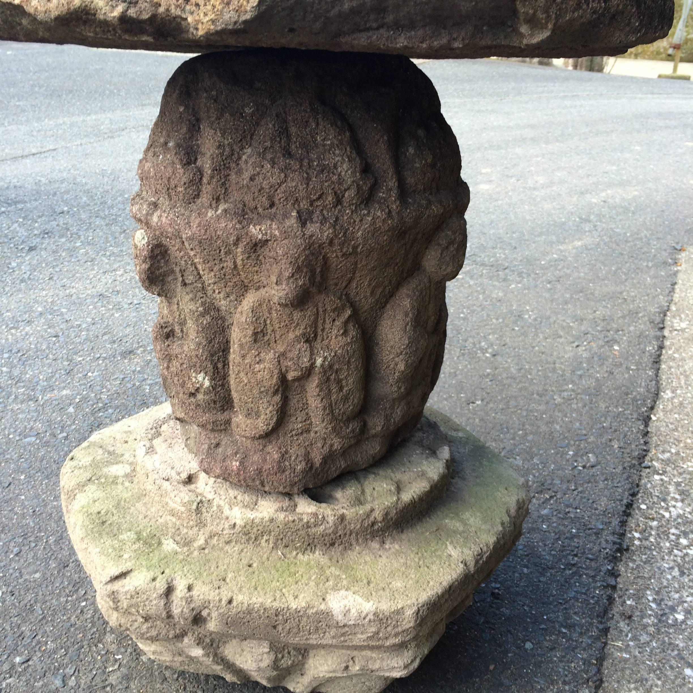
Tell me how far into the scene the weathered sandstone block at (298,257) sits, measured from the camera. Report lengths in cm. About 98.7 cm
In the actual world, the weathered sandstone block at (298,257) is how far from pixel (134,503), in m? About 0.337 m
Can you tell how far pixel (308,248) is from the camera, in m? About 0.988 m
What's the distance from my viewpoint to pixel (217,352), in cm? About 105.7 cm
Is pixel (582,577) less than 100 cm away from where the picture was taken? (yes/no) No
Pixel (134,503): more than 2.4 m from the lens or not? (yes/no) No
